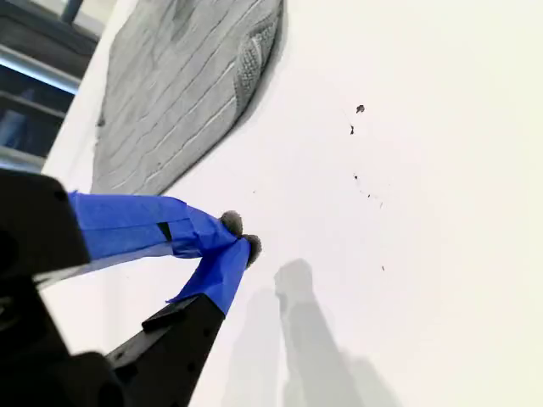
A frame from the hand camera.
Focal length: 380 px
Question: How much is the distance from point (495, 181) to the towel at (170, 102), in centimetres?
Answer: 26.1 cm.

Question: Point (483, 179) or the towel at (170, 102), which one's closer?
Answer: Point (483, 179).

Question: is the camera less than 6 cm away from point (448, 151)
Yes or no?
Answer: No.

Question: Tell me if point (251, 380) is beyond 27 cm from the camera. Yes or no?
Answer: No.

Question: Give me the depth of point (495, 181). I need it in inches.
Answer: 4.2 in.

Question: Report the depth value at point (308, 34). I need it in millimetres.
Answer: 191 mm.

